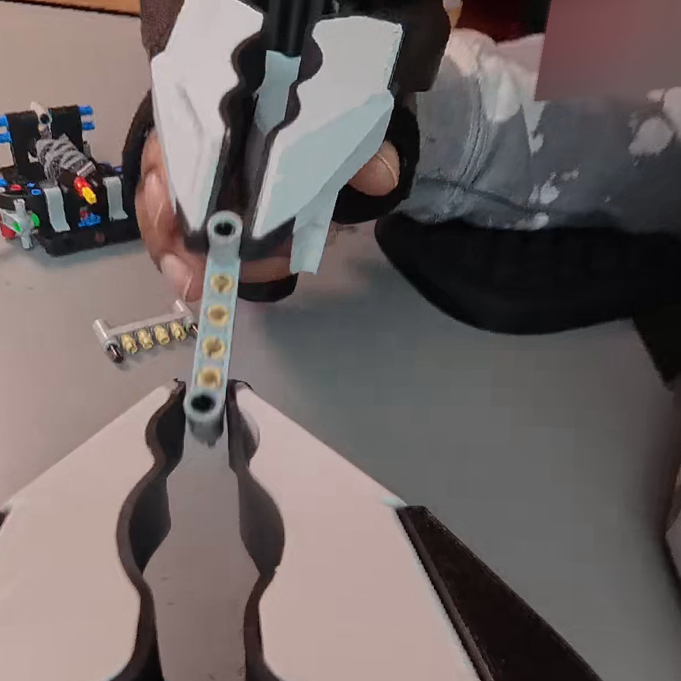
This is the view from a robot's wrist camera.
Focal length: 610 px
Which is further off, the point at column 612, row 171 or the slim grey holed beam located at column 216, row 321?
Answer: the point at column 612, row 171
Say the depth of the point at column 394, row 644. I need it in centimeters. Round it.
Answer: approximately 7 centimeters
The point at column 476, row 636 vs the point at column 218, row 460: is the first one farther from the camera? (yes/no)
Answer: no
Is the point at column 407, row 7 at a shallower depth than the point at column 562, row 201? (yes/no)
Answer: yes
From the camera, how far is the point at column 235, row 436 (centimeters)? Round it.
Answer: approximately 12 centimeters
